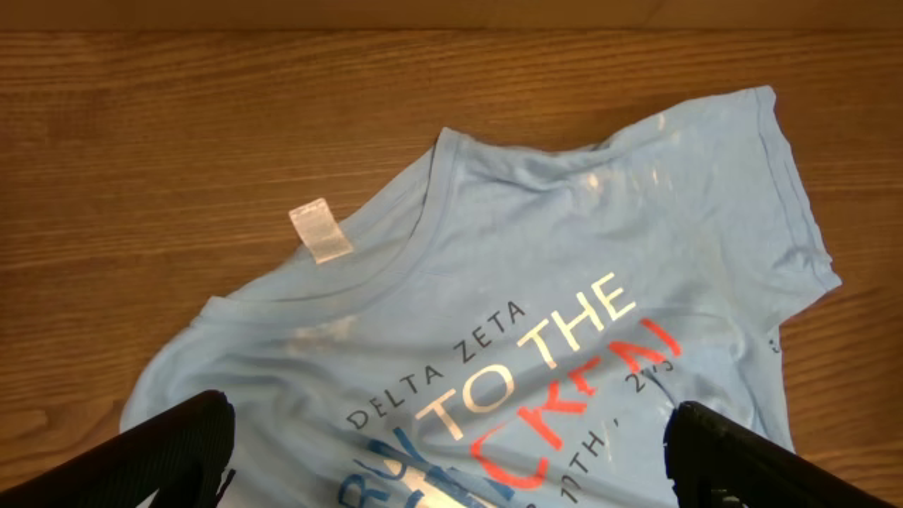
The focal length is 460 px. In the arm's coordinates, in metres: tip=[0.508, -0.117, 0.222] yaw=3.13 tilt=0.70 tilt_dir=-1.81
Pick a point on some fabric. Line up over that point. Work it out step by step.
Fabric: at (456, 369)
Where the gripper would land: (385, 377)
Offset right in the image: about 0.048 m
Offset up in the image: about 0.007 m
Image right, in the arm's axes = (cos(yaw), sin(yaw)) = (cos(3.13), sin(3.13)) = (-1.000, 0.012)
Image up, in the arm's axes = (-sin(yaw), cos(yaw)) = (-0.012, -1.000)
Move = offset right * image right + offset up * image up = 0.048 * (-1.000, 0.012) + 0.007 * (-0.012, -1.000) = (-0.048, -0.006) m
New position = tip + move = (0.508, -0.117) + (-0.048, -0.006) = (0.460, -0.123) m
Length of the move = sqrt((-0.048)^2 + (-0.006)^2) = 0.048 m
Lined up before moving (within 0.02 m)? 0.048 >= 0.02, so no
